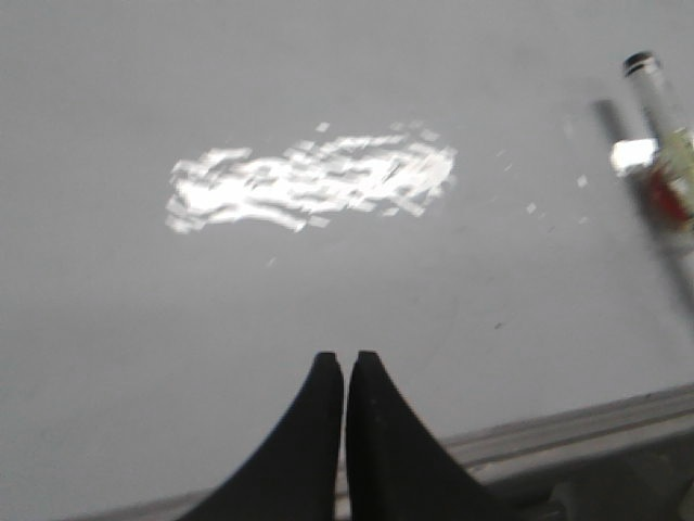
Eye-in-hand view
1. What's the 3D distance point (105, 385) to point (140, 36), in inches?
Around 5.5 in.
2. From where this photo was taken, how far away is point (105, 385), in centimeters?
It's roughly 17.5 cm from the lens.
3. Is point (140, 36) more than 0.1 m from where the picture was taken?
yes
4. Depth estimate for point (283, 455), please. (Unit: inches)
The depth is 2.9 in.
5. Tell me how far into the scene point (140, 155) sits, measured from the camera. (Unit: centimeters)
Its depth is about 20.4 cm.
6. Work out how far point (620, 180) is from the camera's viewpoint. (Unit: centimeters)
Roughly 26.4 cm.
